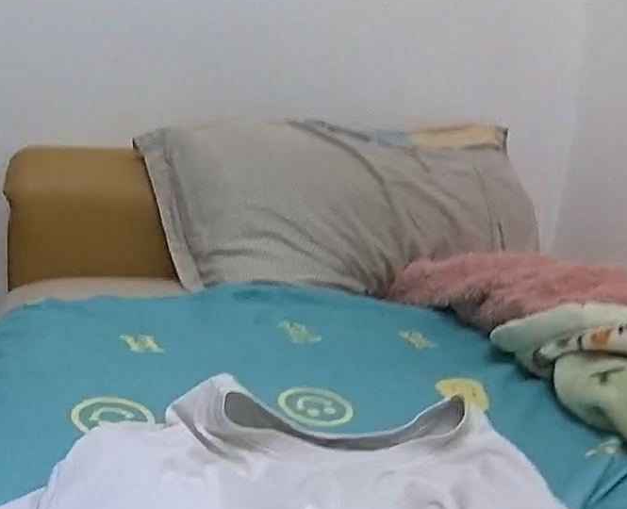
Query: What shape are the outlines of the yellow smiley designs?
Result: They are round.
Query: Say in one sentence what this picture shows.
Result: The picture shows a bed with a teal cover, a grey pillow, some fluffy fabric and a white shirt lying on it.
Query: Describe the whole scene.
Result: A bed with a teal cover stands against a pale wall, with a grey pillow leaning at its brown headboard. A white top is laid out in the foreground. Fluffy pink fabric and a light green patterned fabric are bunched up on the right.
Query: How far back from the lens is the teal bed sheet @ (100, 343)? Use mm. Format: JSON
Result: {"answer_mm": 758}
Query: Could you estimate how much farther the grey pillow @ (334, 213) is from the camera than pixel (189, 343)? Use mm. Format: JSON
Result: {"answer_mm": 274}
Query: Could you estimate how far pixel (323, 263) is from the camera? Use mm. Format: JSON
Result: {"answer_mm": 1037}
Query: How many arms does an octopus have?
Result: An octopus has eight arms.
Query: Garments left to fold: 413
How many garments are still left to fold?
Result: There are 413 garments left to fold.
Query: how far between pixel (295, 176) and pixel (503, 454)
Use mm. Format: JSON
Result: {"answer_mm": 612}
